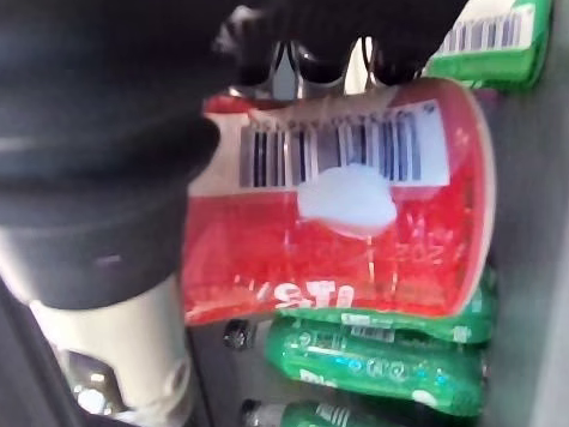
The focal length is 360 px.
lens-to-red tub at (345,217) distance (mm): 92
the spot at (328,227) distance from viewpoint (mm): 92
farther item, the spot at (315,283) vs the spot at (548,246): spot at (548,246)
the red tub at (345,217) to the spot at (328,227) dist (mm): 5
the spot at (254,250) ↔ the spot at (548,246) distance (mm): 122
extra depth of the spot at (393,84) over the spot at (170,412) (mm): 33
